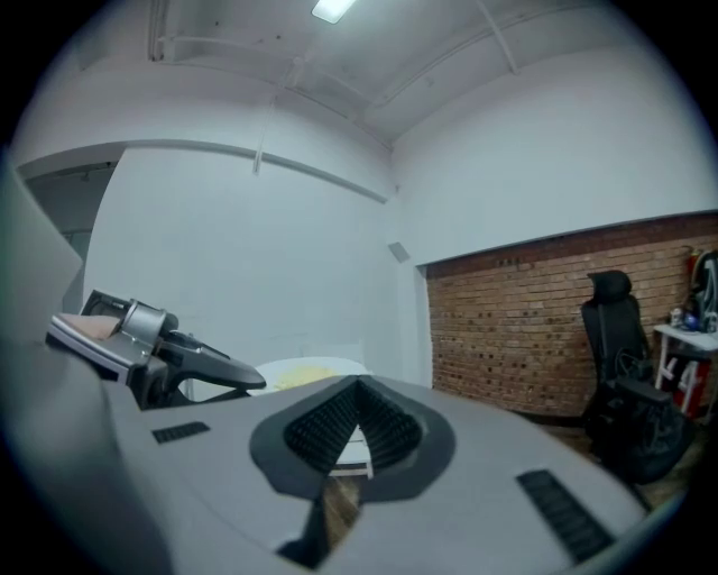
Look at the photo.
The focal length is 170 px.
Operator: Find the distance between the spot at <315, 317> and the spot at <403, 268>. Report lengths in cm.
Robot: 99.6
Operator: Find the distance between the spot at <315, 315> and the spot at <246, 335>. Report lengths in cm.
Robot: 44.8
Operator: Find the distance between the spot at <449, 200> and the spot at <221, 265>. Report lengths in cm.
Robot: 175.2
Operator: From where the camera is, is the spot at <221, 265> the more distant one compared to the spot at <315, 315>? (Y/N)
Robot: N
